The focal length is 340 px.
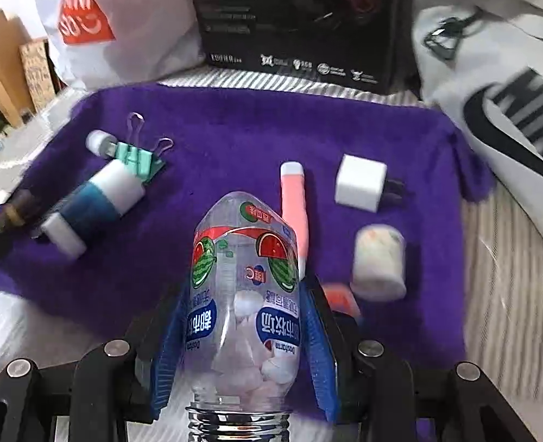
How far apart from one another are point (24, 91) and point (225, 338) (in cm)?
91.0

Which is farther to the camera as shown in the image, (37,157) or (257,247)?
(37,157)

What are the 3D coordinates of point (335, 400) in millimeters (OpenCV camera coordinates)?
(15, 41, 69)

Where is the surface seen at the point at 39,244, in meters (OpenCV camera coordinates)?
(-0.184, 0.022, 0.221)

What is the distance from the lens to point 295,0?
10.06 inches

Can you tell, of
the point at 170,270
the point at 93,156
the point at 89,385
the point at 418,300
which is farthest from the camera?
the point at 93,156

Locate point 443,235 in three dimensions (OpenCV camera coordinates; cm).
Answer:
(9.7, 0.9, 17.0)

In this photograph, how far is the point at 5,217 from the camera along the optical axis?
156mm

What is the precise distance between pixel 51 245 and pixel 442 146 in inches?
11.67

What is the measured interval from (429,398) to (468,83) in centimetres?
22.5

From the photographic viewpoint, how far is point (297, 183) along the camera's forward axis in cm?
22.0

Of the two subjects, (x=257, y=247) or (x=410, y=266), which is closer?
(x=257, y=247)

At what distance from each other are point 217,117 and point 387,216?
0.525 feet

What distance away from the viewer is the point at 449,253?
0.523 feet

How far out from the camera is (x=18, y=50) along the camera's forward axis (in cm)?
57.8

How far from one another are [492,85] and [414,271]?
0.461 ft

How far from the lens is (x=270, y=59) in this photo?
0.32m

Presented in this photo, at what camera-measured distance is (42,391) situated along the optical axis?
0.06 m

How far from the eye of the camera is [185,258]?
20.6cm

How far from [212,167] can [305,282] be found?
0.16m

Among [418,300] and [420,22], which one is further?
[420,22]

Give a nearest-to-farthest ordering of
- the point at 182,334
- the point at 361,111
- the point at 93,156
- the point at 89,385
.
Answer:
the point at 89,385 → the point at 182,334 → the point at 361,111 → the point at 93,156

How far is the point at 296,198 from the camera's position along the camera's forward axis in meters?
0.21
